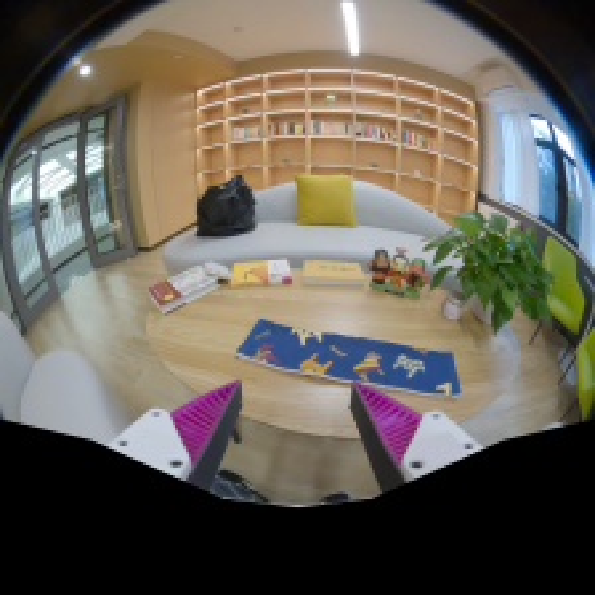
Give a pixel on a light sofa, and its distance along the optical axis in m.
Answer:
(306, 237), 1.294 m

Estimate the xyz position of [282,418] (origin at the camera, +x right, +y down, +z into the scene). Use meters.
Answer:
(-0.026, 0.213, 0.368)

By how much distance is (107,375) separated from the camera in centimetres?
85.0

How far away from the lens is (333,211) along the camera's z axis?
1496 millimetres

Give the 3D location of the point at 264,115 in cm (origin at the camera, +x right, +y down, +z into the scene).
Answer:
(-42.0, -226.6, 221.6)

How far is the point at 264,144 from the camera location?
8.117 ft

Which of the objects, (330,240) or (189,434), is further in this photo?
(330,240)

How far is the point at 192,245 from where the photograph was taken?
122.4 centimetres

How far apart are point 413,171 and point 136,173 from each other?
131.43 inches

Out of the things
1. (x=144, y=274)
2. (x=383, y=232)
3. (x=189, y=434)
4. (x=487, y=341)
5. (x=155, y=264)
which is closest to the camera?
(x=189, y=434)

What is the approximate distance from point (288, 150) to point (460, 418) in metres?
3.179

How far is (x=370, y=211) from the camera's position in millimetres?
1546

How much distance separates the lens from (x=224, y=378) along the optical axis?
0.438 m

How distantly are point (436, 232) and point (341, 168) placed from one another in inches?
66.49

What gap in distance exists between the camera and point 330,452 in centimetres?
69.1

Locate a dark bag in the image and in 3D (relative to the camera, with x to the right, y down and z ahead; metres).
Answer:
[227, 205], at (-0.403, -0.518, 1.212)

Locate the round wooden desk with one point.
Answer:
(160, 341)

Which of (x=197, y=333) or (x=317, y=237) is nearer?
(x=197, y=333)

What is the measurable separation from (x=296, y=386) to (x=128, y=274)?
7.228ft

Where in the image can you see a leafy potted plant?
[498,261]

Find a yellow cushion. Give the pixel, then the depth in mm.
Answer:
(325, 197), 1475 mm

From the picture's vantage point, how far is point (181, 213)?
2673mm
